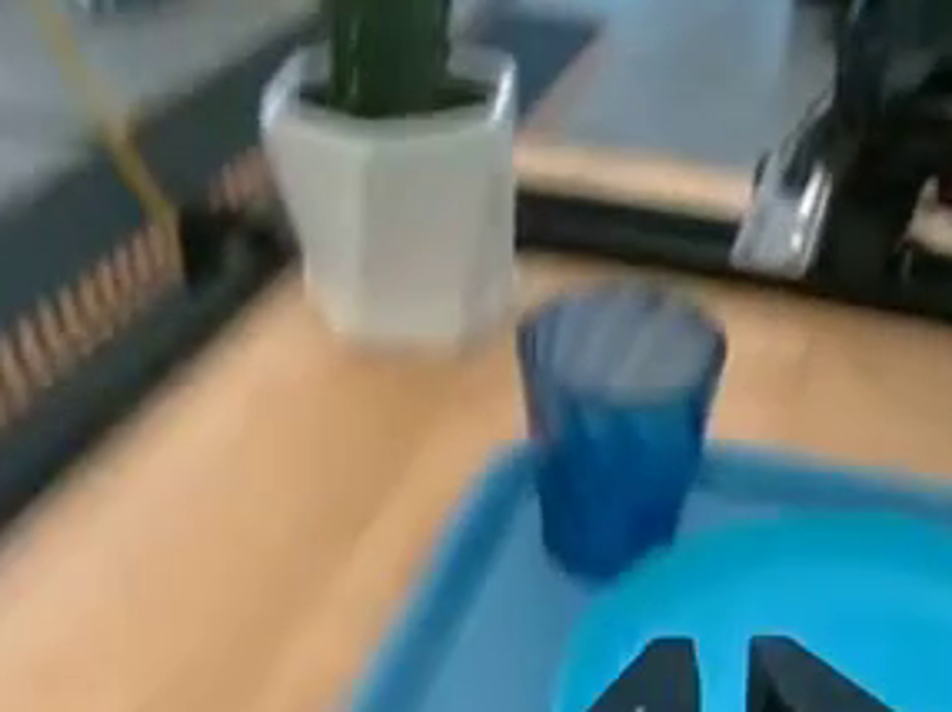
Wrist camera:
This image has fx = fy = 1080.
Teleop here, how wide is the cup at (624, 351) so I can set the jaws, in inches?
2.9 inches.
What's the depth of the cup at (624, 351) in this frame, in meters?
0.458 meters.
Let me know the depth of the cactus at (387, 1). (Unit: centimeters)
54.4 centimeters.
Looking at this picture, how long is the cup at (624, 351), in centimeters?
11.7 centimeters.
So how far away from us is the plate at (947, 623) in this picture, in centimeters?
47.2 centimeters.
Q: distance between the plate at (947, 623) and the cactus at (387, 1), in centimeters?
41.1 centimeters.
